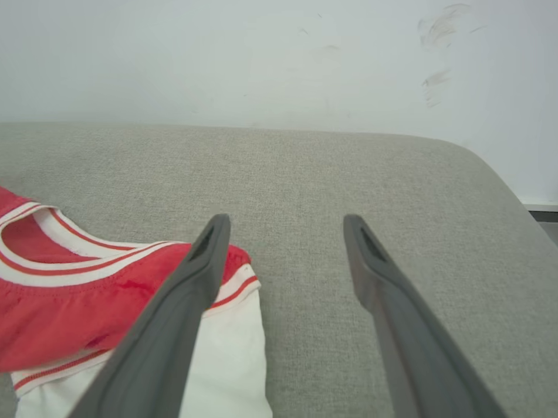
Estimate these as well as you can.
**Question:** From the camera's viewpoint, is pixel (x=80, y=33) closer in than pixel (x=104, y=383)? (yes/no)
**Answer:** No.

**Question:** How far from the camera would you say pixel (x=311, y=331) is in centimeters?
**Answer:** 19.4

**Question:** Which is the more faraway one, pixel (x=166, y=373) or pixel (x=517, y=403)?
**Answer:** pixel (x=517, y=403)

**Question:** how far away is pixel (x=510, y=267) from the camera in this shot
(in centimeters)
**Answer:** 24.1

